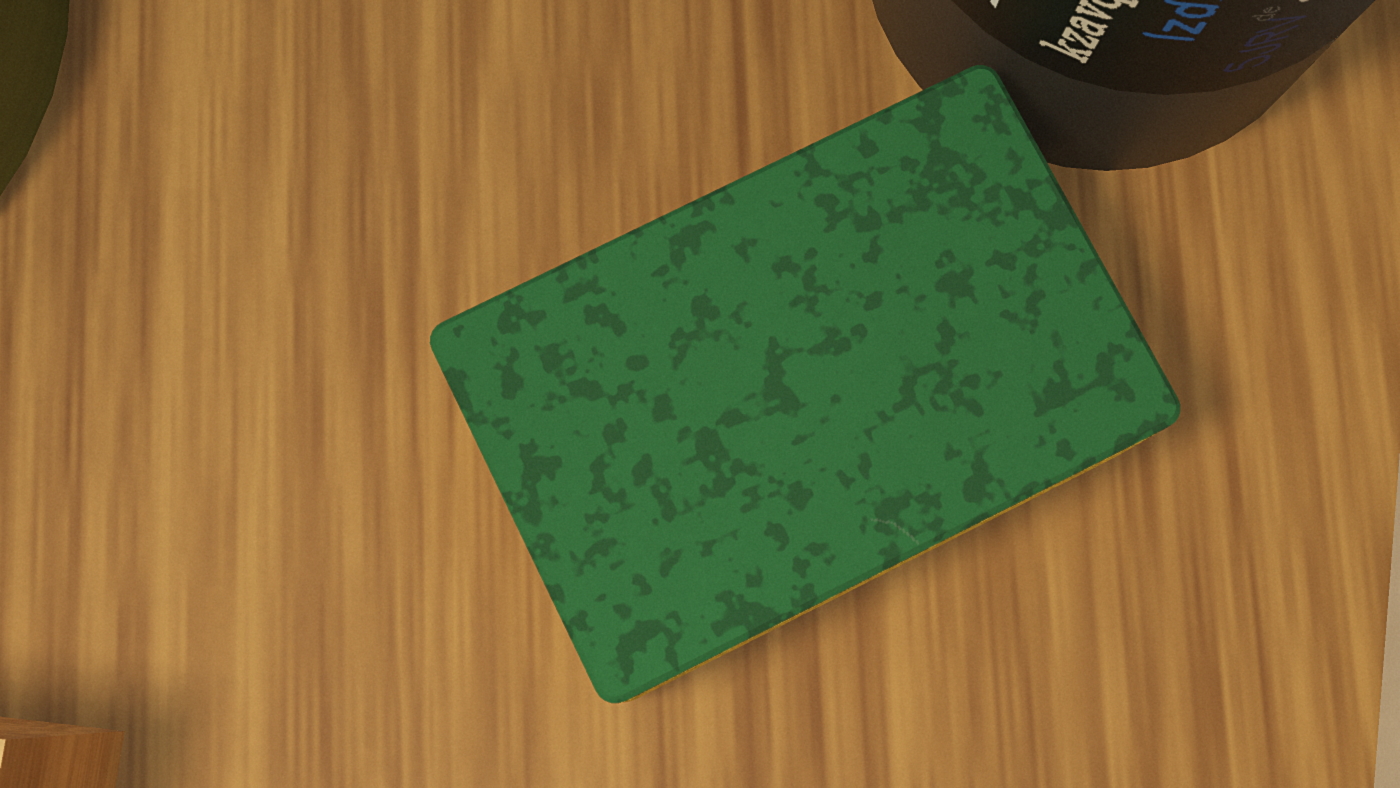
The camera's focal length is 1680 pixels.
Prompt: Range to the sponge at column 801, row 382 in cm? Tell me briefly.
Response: Roughly 26.0 cm.

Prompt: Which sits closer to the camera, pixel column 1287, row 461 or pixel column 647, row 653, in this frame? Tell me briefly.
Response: Pixel column 647, row 653, I think.

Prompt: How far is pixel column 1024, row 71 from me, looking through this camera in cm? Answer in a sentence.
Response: I'd estimate 27.3 cm.

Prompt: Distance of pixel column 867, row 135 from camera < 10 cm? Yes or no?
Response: no

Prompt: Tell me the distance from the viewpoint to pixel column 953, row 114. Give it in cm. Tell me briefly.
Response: Roughly 26.7 cm from the viewpoint.

